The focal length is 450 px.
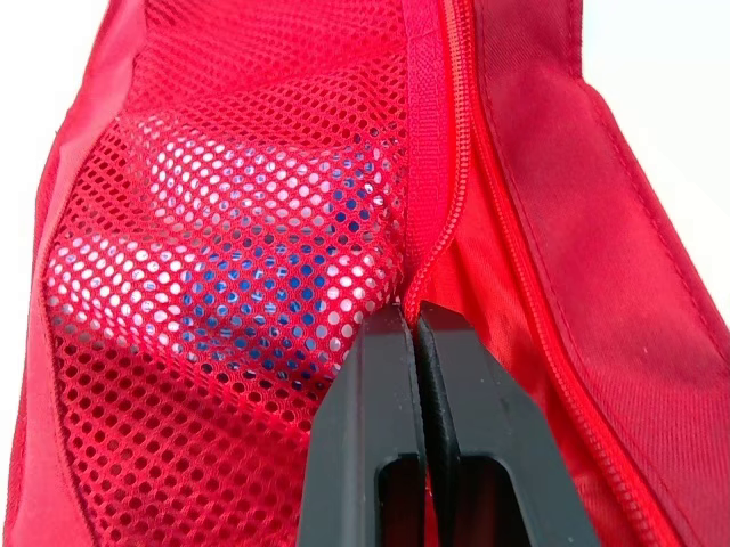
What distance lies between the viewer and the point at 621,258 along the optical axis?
3.96 inches

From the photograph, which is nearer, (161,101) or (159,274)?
(159,274)

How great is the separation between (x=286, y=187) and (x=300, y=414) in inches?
2.09

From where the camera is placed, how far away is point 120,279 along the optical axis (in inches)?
4.24

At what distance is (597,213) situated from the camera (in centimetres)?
10.6

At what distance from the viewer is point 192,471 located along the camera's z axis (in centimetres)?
9.2

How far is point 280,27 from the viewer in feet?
0.464

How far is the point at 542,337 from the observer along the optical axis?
0.313ft

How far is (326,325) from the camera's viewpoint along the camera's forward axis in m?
0.094

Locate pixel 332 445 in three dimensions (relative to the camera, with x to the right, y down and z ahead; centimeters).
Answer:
(-0.5, 2.3, 6.0)

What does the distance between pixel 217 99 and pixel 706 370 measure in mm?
144

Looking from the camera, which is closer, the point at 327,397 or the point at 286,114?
the point at 327,397

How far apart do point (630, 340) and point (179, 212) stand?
0.110m

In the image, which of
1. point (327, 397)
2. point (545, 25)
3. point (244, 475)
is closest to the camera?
point (327, 397)

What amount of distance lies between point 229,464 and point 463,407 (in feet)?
0.187

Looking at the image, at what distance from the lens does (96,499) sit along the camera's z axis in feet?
0.306

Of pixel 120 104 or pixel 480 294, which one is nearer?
pixel 480 294

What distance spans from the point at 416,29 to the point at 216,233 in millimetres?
77

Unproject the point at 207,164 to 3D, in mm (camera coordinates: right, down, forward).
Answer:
(-43, -29, 118)

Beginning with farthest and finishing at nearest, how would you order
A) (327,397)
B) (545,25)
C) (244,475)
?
(545,25), (244,475), (327,397)

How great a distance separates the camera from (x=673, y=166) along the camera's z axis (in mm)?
109

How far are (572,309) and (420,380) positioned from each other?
0.139 ft

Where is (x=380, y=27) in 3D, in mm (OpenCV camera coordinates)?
(3, -71, 127)
